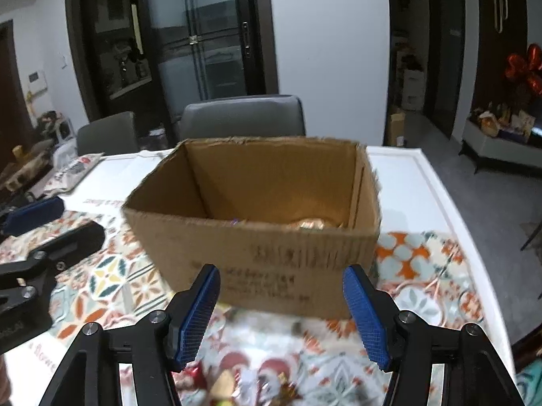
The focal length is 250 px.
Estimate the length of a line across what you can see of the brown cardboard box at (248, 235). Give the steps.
Physical size ~ 19.8 cm
Opposite edges: (242, 307), (258, 139)
Size in pixels = sqrt((258 - 242)**2 + (307 - 139)**2) = 169 px
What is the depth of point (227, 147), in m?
0.299
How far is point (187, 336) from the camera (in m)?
0.073
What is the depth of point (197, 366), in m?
0.205
